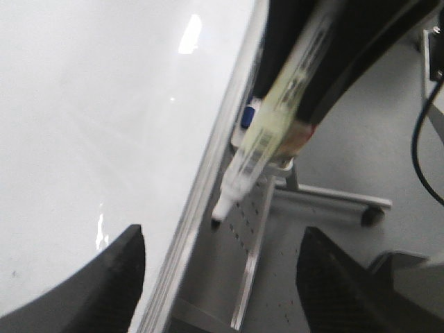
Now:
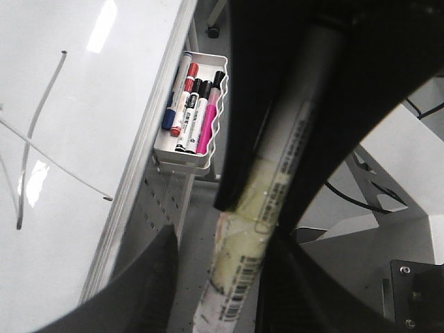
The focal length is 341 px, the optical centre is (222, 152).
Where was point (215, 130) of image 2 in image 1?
hidden
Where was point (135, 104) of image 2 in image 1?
[214, 94]
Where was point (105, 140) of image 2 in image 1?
[184, 128]
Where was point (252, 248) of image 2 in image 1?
moved
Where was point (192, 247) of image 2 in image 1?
[273, 261]
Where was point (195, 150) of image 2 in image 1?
hidden
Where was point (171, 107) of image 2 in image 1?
[250, 104]
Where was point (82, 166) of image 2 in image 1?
[162, 152]
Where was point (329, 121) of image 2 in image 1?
moved
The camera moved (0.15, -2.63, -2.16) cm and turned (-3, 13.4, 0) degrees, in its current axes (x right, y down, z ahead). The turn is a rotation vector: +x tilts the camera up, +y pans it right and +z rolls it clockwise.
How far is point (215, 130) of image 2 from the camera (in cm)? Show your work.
In image 1: hidden, so can't triangulate
Depth by eye ≈ 54.1 cm
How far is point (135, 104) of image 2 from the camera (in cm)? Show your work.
In image 1: (214, 94)
Lens distortion: small
With the camera's turn undone = (214, 94) rotated by (3, -13.4, 0) degrees = (132, 73)
Disparity in y = 73 - 104 = -31 px
Pixels from centre = 73 - 152 = -79 px
Depth = (focal length · move down - pixels from centre · move ahead) / disparity = (341 · (-2.63) - (-79) · (-2.16)) / (-31) = (-896.83 - 170.64) / (-31) = -1067.47 / (-31) = 34.4 cm
